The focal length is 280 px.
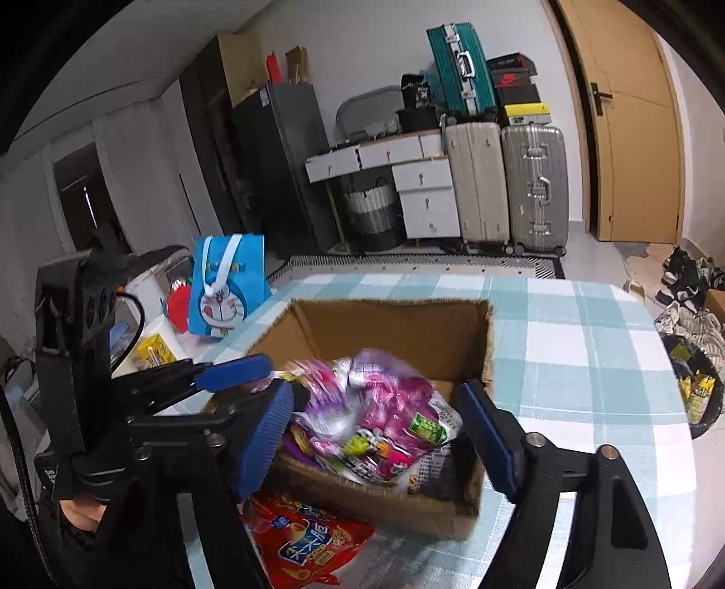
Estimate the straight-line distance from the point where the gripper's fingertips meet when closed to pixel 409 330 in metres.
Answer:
0.15

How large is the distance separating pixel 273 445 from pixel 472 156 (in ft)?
5.85

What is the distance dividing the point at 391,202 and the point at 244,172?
155.0cm

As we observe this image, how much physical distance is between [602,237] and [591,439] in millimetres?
2123

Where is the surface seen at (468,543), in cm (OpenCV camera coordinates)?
(7.4, 18.4, 15.5)

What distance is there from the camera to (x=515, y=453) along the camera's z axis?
67 mm

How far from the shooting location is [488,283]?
0.47 metres

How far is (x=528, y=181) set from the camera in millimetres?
1335

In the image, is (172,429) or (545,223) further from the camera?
(545,223)

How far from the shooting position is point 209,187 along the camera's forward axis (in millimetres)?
2586

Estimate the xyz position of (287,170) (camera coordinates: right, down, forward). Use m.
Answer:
(-0.709, -1.154, 1.957)

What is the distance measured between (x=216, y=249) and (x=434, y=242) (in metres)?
1.74

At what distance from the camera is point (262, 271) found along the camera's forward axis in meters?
0.64

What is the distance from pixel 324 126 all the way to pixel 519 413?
2649 millimetres

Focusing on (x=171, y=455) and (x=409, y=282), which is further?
(x=409, y=282)

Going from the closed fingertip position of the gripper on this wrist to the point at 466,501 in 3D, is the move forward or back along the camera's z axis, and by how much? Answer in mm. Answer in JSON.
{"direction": "back", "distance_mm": 27}

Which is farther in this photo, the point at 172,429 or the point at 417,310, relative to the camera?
the point at 417,310

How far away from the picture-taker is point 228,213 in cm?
269.0

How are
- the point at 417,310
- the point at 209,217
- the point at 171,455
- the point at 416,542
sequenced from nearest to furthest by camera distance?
the point at 171,455 → the point at 416,542 → the point at 417,310 → the point at 209,217

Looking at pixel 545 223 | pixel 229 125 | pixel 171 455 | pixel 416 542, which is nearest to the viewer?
pixel 171 455

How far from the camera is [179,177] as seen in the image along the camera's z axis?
2.67 meters

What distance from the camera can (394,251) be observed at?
2.15 meters

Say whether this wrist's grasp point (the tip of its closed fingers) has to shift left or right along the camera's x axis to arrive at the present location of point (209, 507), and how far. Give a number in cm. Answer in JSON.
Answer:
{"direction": "left", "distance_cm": 4.0}

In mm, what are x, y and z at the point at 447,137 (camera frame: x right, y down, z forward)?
(445, -1076, 1420)

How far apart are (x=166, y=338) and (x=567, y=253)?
6.924ft

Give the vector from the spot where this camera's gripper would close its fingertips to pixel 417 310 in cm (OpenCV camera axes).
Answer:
(3.7, -3.9, 12.6)

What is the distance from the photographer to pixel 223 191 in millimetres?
2534
